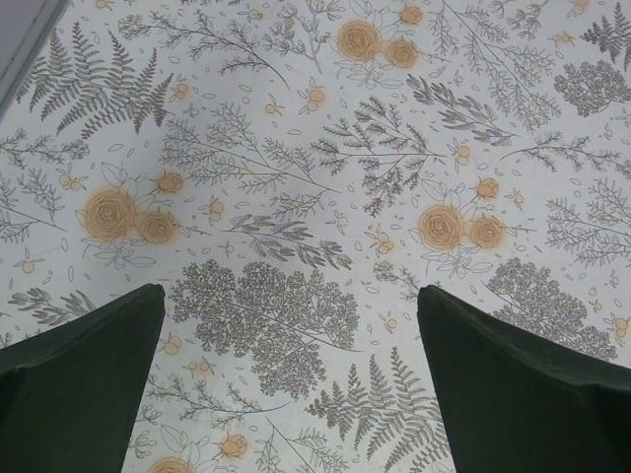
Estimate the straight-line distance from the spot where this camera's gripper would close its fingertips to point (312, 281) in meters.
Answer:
0.20

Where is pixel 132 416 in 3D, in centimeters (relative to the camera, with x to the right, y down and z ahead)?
(-5.4, 5.3, 12.2)

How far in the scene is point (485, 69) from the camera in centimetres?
39.3

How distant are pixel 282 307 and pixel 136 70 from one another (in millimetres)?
240

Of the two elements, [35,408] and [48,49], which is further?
[48,49]

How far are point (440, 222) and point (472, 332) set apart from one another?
0.28 m

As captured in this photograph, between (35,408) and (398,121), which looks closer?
(35,408)

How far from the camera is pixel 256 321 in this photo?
34.5 cm

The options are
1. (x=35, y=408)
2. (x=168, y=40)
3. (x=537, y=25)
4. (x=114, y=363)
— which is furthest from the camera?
(x=537, y=25)

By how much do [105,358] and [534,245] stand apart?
0.37 m

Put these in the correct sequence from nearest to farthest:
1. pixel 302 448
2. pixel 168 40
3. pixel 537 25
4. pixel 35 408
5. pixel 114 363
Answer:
pixel 35 408 → pixel 114 363 → pixel 302 448 → pixel 168 40 → pixel 537 25

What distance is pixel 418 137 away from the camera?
37.8 centimetres

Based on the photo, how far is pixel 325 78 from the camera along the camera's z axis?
0.38 meters

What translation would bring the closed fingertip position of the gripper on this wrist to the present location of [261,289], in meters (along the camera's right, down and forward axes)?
(-0.036, 0.023, 0.200)

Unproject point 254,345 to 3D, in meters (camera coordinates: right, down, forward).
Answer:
(-0.050, 0.089, 0.343)

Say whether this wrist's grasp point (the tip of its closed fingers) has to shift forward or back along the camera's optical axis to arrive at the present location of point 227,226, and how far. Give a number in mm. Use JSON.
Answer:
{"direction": "forward", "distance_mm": 203}

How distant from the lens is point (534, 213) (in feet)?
1.25

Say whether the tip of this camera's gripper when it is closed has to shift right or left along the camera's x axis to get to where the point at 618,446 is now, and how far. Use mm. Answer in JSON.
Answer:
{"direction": "right", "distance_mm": 51}

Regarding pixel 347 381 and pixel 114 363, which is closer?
pixel 114 363

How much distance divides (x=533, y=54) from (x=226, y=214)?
0.32 meters

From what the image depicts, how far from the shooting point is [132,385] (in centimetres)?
12.1

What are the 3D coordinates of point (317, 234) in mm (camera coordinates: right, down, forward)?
(2, -2, 359)

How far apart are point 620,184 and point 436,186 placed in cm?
17.2

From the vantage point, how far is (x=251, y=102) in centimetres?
36.7

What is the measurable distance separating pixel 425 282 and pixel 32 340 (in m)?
0.31

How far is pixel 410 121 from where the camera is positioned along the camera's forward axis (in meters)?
0.38

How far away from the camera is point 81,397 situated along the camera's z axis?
91 mm
